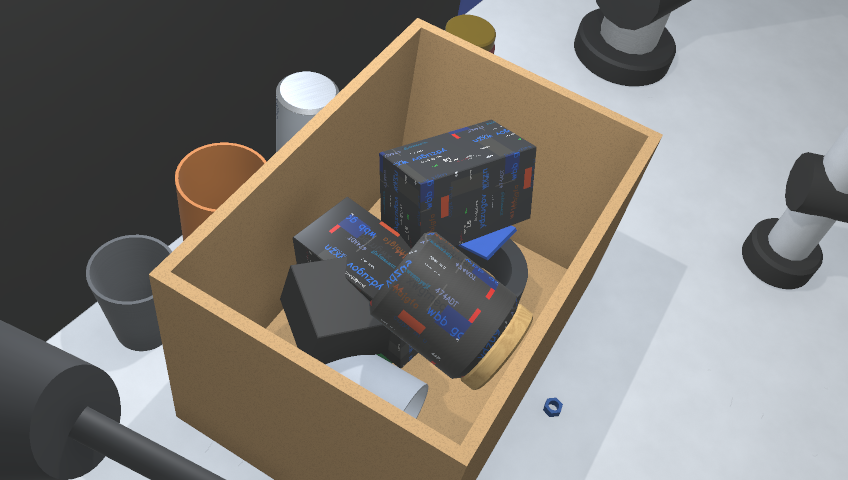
Along the camera's depth axis, how much farther is the cup at (128, 282) than the box at (458, 184)?
A) 107 mm B) 68 mm C) 166 mm D) 44 mm
-> A) 107 mm
Estimate the camera's range to the jar at (451, 311).
A) 1021 mm B) 226 mm C) 374 mm D) 618 mm
-> D) 618 mm
What depth would a depth sensor at the camera report for the spot at pixel (251, 151)?
A) 839 mm B) 1304 mm
-> A) 839 mm
What's the as-the-crow-flies distance from the nut at (555, 404) to the cup at (128, 282)?
A) 218 mm B) 427 mm
-> B) 427 mm
So how far away from us is the nut at (555, 404) in this picture?
A) 495 mm B) 835 mm
-> B) 835 mm
Find the depth of the spot at pixel (396, 338).
A) 1066 mm B) 1604 mm C) 708 mm
-> C) 708 mm
